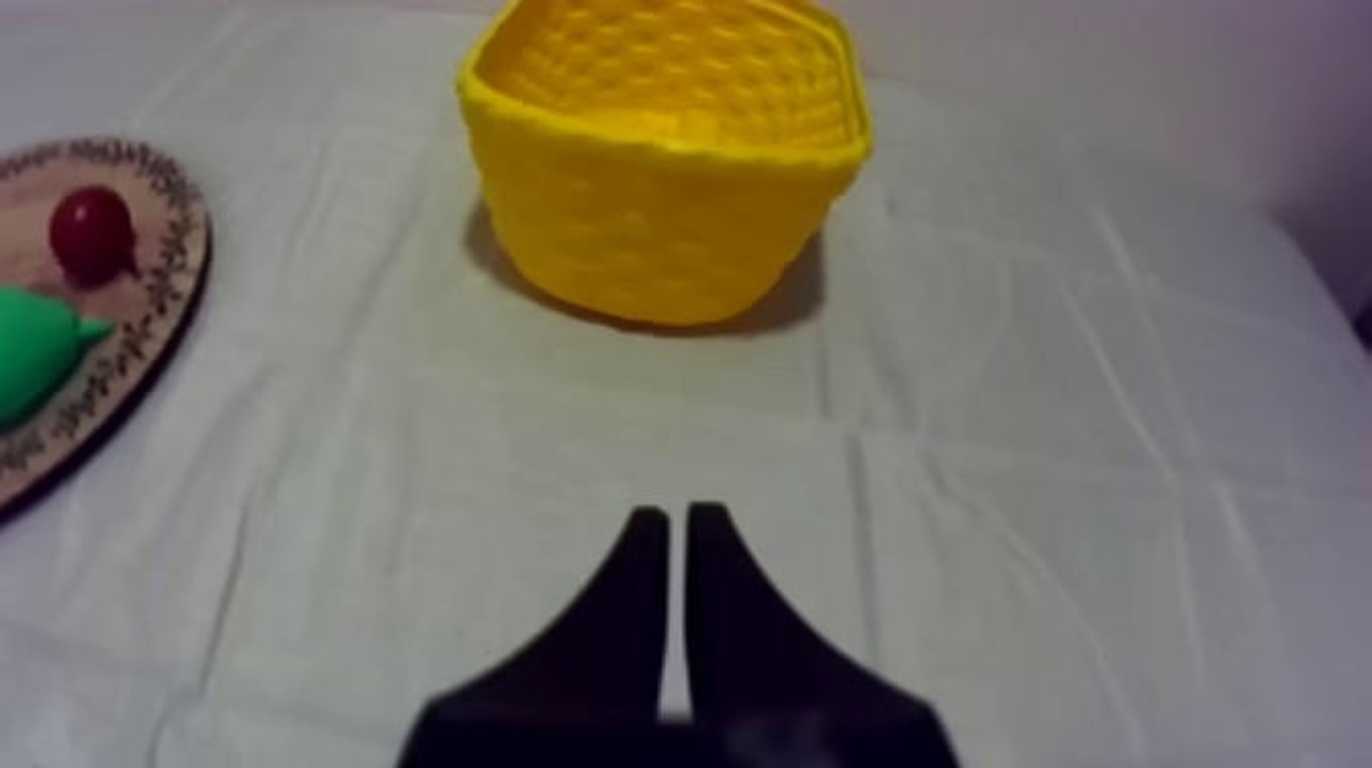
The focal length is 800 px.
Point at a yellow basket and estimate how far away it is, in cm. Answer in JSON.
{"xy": [693, 209], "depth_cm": 30.8}
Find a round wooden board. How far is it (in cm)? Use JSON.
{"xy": [145, 303], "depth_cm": 30.7}
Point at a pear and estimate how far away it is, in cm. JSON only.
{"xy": [50, 338], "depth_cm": 25.8}
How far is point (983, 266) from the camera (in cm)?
46.7
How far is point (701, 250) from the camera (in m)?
0.328
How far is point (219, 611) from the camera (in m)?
0.235
